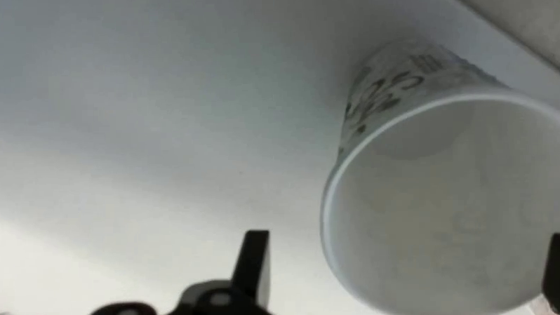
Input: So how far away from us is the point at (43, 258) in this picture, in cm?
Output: 32.4
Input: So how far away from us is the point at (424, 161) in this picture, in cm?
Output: 27.0
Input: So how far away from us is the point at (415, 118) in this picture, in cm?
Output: 26.5
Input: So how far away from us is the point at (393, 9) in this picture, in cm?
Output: 24.0
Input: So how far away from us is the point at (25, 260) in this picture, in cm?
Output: 32.5
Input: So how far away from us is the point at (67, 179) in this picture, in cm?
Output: 29.5
